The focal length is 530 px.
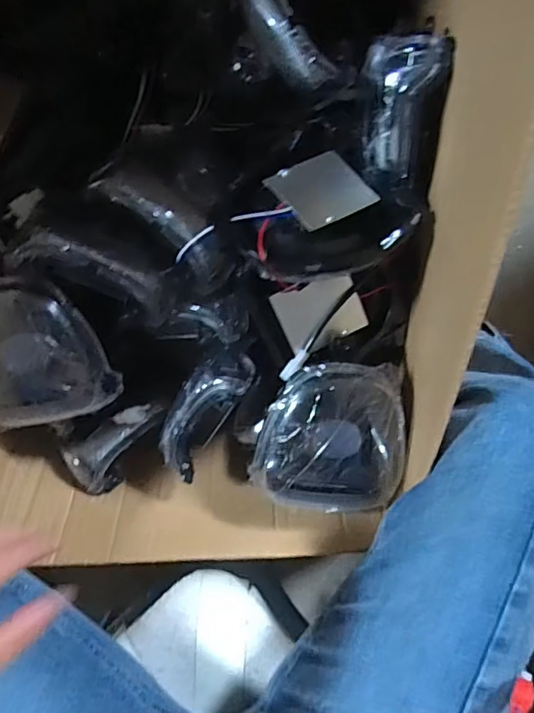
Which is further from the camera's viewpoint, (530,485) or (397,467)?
(397,467)

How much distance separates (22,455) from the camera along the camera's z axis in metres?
0.549

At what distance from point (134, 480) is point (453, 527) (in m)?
0.319

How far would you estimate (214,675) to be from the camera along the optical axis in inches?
19.07

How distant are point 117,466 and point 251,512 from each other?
0.482 feet

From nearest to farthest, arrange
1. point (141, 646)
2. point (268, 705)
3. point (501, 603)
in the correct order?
point (501, 603) → point (268, 705) → point (141, 646)

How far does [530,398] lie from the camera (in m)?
0.369

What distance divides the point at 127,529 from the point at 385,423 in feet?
0.867

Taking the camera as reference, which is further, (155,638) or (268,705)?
(155,638)

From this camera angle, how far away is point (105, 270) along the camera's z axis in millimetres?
413

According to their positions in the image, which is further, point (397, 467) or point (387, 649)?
point (397, 467)

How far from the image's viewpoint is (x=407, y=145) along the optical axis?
0.408 metres

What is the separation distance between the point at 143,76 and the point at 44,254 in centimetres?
20.5

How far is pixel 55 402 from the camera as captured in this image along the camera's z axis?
46.8cm

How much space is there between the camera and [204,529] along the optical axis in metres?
0.507

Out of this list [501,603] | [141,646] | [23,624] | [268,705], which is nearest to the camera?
[23,624]

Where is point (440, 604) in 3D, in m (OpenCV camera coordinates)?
(0.115, 0.165, 0.355)

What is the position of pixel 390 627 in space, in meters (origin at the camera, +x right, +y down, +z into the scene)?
(0.085, 0.187, 0.369)

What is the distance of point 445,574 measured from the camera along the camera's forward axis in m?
0.357

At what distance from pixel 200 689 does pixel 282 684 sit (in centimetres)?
11.0

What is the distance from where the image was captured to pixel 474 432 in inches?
14.67

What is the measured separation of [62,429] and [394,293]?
1.120 ft

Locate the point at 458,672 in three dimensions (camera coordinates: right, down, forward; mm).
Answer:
(123, 202, 342)
